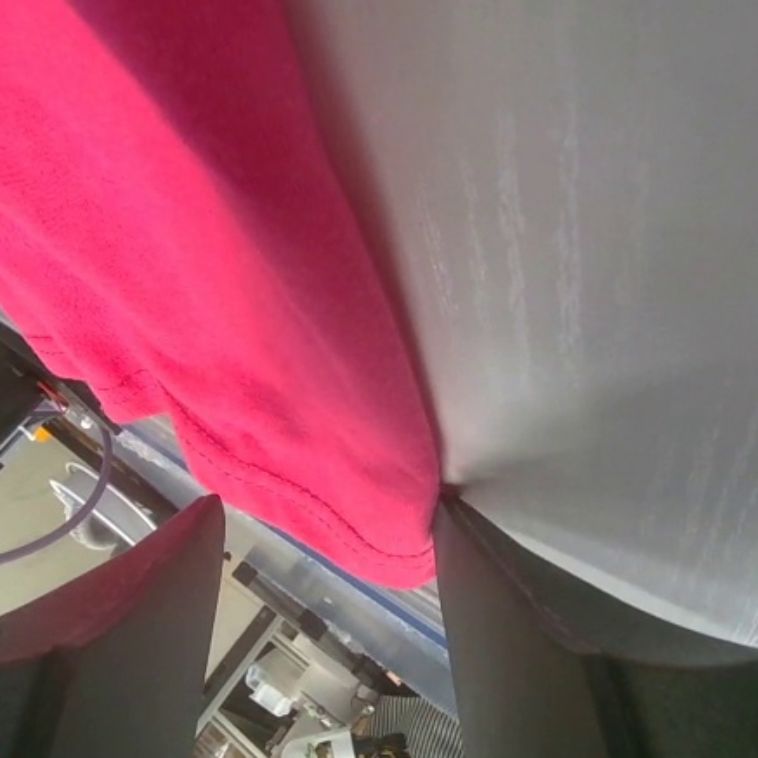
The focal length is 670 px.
<question>gap between jaw tips and the shirt at 174,226? Round it. Tell me briefly.</question>
<answer>The shirt at 174,226 sits 3 inches from the gripper's fingertips.</answer>
